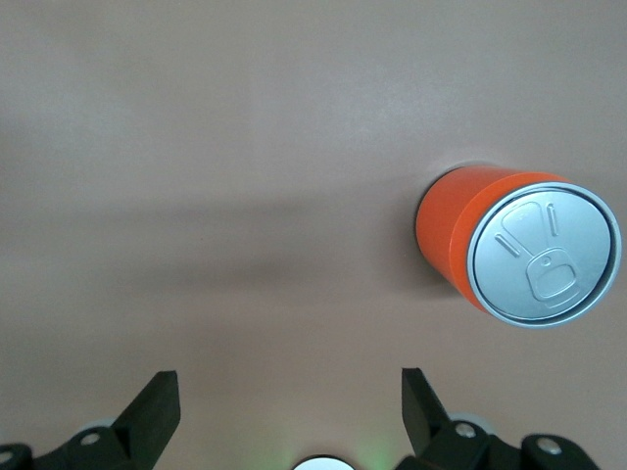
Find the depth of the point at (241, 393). Around 26.7 inches.
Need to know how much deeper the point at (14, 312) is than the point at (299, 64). Around 4.1 inches.
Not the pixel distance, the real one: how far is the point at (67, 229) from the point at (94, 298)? Around 4.9 inches.
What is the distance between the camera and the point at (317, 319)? Around 25.2 inches.
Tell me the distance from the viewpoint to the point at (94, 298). Around 25.4 inches.
